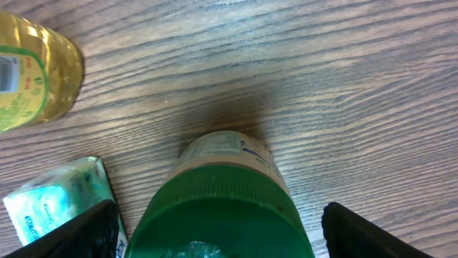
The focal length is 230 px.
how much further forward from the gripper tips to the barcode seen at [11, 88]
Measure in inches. 1.1 in along the approach axis.
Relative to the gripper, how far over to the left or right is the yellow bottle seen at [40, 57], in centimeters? 9.3 cm left, roughly.
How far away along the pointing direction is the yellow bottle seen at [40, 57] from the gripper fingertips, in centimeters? 4.6 cm more.
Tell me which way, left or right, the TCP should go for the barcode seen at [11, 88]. Confirmed: left.
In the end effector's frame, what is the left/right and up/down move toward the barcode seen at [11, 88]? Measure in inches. The gripper should go 3.7 in left and 1.8 in up.
